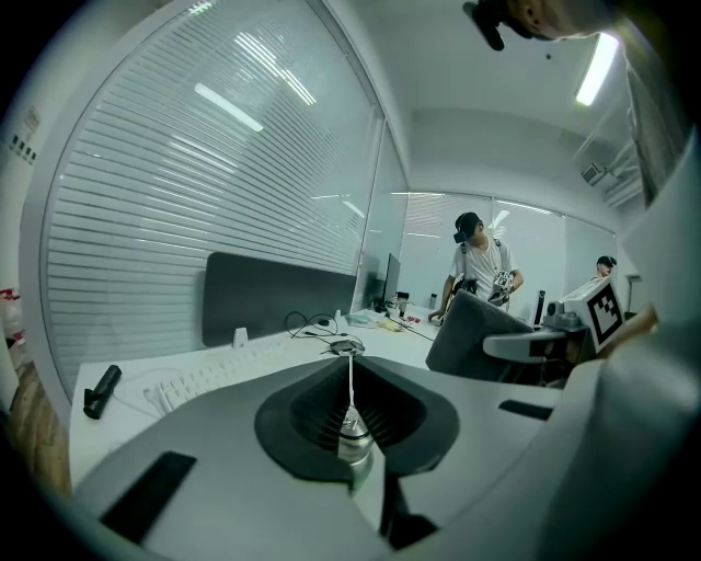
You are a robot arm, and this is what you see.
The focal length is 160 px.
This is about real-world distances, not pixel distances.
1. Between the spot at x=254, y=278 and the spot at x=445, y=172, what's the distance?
~2.75 meters
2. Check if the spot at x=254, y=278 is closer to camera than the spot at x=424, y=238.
Yes
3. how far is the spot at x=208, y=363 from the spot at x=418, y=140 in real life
That's roughly 3.38 meters.
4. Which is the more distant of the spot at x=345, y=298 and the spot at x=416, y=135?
The farther one is the spot at x=416, y=135.
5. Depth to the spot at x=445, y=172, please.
It's about 1.97 meters away.
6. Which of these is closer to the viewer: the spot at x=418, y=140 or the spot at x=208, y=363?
The spot at x=208, y=363 is nearer.
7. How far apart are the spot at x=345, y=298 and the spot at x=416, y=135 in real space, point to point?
Just about 3.00 meters.
